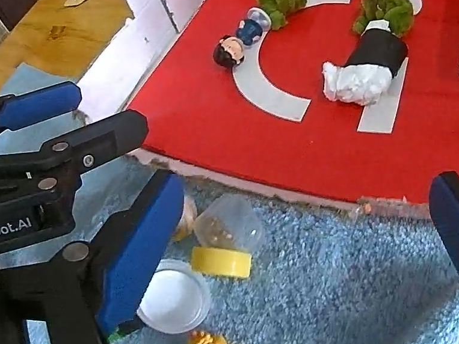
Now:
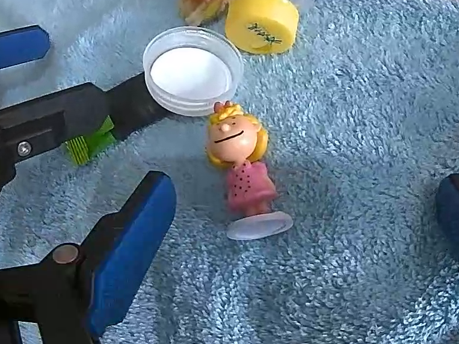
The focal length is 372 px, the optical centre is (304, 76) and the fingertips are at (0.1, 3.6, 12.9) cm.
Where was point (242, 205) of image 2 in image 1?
out of view
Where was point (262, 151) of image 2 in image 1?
out of view
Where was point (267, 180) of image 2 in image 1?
out of view
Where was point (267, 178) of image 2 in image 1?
out of view
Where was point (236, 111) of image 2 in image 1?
[207, 340]
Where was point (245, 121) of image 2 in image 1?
out of view
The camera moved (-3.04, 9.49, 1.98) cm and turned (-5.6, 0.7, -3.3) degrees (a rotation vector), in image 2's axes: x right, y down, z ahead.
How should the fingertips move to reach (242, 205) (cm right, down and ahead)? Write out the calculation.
In image 1: out of view, so can't triangulate
Depth by eye ≈ 11.1 cm
Right of the camera ≈ -1.9 cm
Down from the camera ≈ 4.1 cm
Offset = (right, down, depth) − fingertips = (-1.9, 4.1, 11.1) − (0.1, 3.6, 12.9) = (-2.0, 0.5, -1.8) cm
Between the fingers? maybe
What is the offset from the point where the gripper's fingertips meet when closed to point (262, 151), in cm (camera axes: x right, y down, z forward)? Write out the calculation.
In image 1: out of view, so can't triangulate
Depth by eye ≈ 12.6 cm
Right of the camera = (x − centre x) × depth ÷ focal length = (262 − 304) × 12.6 ÷ 372 = -1.4 cm
Down from the camera = (y − centre y) × depth ÷ focal length = (151 − 76) × 12.6 ÷ 372 = 2.5 cm
Offset = (right, down, depth) − fingertips = (-1.4, 2.5, 12.6) − (0.1, 3.6, 12.9) = (-1.5, -1.1, -0.3) cm
Between the fingers? maybe
